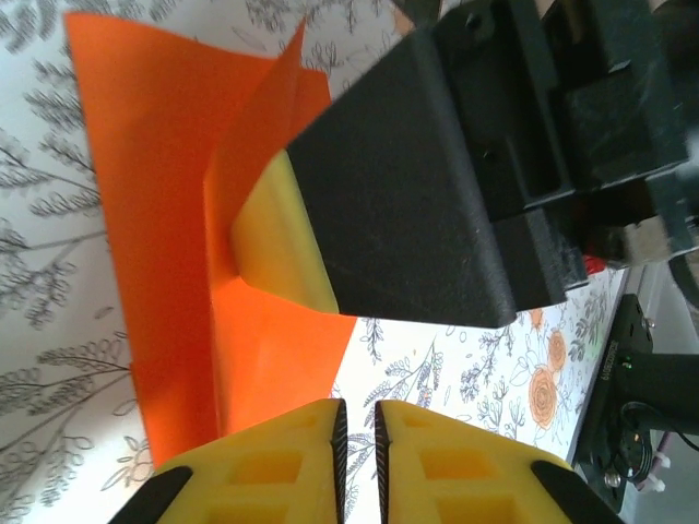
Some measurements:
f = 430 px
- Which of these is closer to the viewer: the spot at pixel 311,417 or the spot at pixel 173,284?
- the spot at pixel 311,417
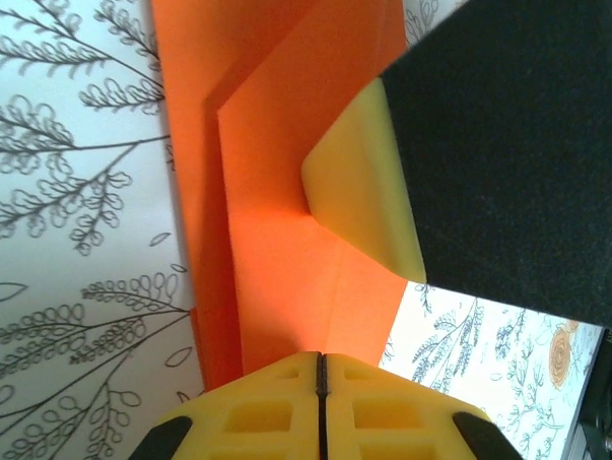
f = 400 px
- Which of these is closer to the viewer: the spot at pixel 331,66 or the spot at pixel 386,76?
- the spot at pixel 386,76
